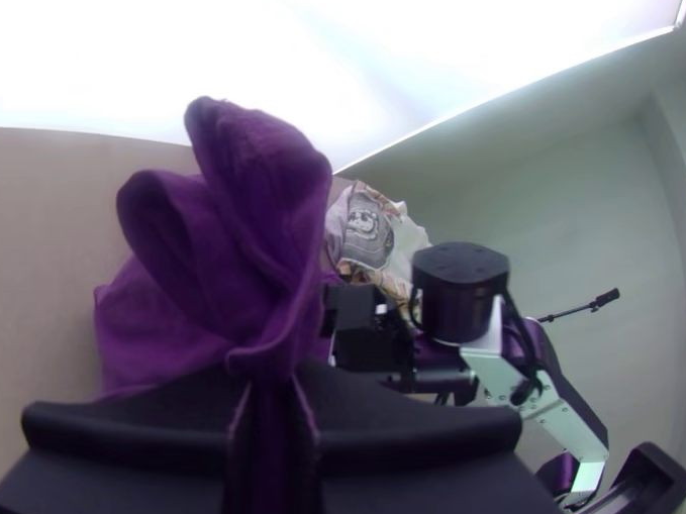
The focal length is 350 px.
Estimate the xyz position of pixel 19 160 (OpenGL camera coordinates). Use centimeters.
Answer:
(-28.2, 9.4, -20.2)

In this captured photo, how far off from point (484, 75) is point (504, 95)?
0.17 metres

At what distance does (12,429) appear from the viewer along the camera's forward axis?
14.5 centimetres

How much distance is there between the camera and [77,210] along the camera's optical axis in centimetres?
24.8

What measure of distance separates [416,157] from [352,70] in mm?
865

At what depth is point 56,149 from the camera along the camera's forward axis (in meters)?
0.24

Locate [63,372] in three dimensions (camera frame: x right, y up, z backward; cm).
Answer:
(-21.8, -9.4, -20.0)

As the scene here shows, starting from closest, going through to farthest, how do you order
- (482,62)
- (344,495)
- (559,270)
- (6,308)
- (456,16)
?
1. (344,495)
2. (6,308)
3. (456,16)
4. (482,62)
5. (559,270)

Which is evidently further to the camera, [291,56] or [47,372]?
[291,56]

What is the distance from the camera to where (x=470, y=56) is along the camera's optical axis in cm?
69.1

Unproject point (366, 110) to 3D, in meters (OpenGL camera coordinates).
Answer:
(0.072, 0.370, -0.836)

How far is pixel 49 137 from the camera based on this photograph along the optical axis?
0.23 metres

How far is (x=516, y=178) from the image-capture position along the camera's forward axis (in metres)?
1.70

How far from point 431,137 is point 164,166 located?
1263 mm

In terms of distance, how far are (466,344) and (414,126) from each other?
2.883 feet

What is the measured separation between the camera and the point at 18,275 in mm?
188

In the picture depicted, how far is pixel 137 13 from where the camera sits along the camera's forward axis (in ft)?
1.07

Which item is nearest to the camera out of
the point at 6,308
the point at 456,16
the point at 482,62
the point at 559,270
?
the point at 6,308

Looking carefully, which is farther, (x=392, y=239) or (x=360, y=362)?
(x=392, y=239)

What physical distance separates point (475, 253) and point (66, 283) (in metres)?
0.34

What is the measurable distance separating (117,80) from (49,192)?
31.5 cm

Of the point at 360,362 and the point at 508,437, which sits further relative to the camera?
the point at 360,362

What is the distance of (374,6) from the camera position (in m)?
0.48
